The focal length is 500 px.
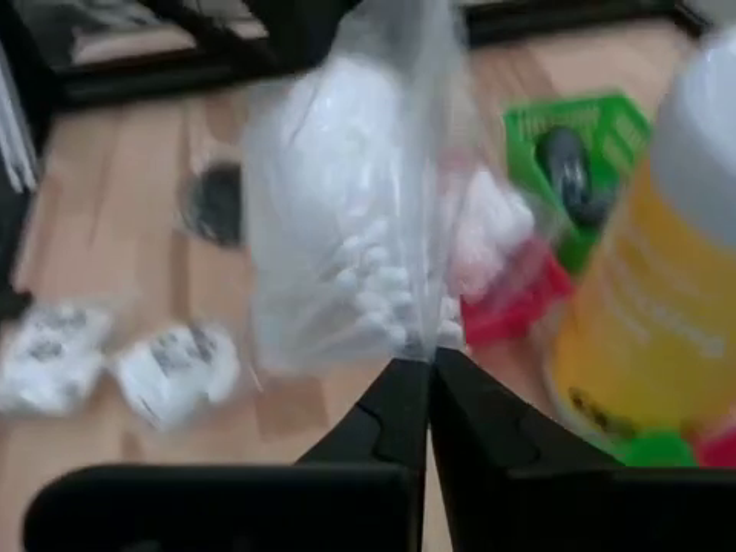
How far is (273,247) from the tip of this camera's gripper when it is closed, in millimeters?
44

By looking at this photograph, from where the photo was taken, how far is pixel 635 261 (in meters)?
0.20

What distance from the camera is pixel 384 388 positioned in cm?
8.2

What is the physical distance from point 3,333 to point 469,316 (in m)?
0.35

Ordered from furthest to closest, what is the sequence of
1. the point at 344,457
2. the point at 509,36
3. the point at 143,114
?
the point at 509,36 → the point at 143,114 → the point at 344,457

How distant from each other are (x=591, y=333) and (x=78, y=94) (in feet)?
1.82

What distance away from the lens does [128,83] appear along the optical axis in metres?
0.54

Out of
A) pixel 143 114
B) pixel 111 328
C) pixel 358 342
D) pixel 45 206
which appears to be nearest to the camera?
pixel 358 342

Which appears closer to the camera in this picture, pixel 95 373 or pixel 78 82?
pixel 95 373

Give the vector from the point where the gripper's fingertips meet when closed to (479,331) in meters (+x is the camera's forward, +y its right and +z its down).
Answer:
(0.207, 0.058, 0.017)

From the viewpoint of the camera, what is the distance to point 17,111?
18.45 inches

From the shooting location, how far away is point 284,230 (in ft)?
0.37

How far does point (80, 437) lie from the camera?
325mm

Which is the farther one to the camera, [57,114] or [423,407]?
[57,114]

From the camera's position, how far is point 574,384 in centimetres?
27.6

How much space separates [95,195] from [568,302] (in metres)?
0.42

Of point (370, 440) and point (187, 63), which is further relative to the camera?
point (187, 63)

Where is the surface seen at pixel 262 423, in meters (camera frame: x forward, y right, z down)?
(0.325, -0.068, 0.097)

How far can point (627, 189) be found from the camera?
202mm

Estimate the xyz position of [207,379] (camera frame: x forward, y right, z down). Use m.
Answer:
(0.314, -0.100, 0.065)

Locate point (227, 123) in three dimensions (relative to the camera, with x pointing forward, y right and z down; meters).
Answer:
(0.518, -0.145, -0.158)

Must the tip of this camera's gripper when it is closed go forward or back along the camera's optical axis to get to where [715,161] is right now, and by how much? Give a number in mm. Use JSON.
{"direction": "forward", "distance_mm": 41}

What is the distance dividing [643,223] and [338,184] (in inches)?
5.38

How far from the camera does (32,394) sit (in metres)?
0.32

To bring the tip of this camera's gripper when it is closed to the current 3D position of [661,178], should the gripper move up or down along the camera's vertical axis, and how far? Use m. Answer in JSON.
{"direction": "up", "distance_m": 0.053}

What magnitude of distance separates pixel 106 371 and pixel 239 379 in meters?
0.09

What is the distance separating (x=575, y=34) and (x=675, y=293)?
52.6cm
